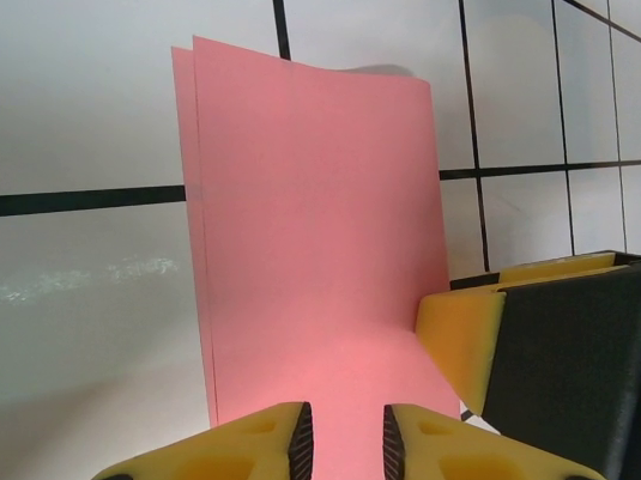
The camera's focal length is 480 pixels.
camera range to the point at (361, 202)	0.157 meters
the point at (593, 265) depth estimate	0.161 meters
the point at (562, 175) z-depth	0.266 meters
distance to the point at (491, 194) minus distance to the point at (382, 2)	0.046 meters
the point at (382, 2) distance from the point at (124, 423)	0.154 meters
